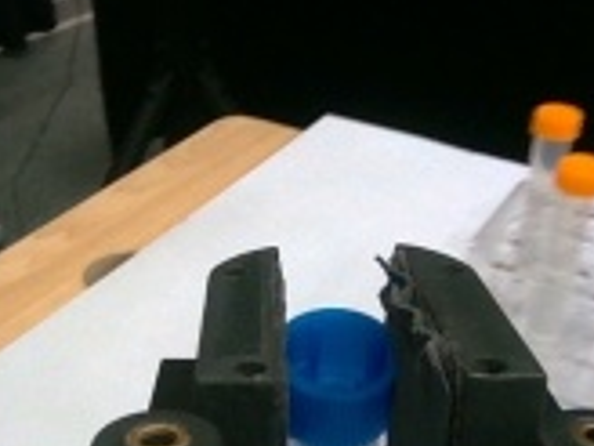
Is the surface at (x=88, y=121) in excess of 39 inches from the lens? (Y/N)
Y

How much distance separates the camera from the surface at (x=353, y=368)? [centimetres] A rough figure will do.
about 10 centimetres

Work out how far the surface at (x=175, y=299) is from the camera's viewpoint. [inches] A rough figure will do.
about 18 inches

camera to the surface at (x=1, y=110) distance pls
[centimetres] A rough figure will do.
about 217 centimetres

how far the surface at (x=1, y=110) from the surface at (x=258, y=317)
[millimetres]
about 2256 millimetres

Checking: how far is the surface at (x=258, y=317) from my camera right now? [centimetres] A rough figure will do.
about 9 centimetres

